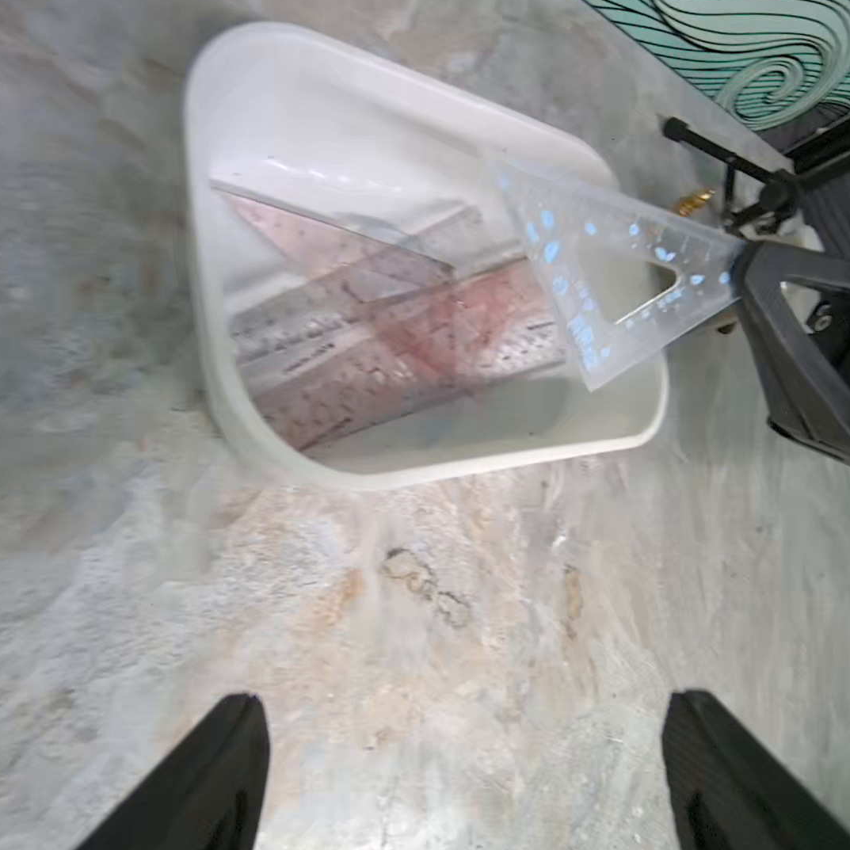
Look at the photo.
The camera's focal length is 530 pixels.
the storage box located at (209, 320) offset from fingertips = 3.0 inches to the left, 1.6 inches up, 3.6 inches forward
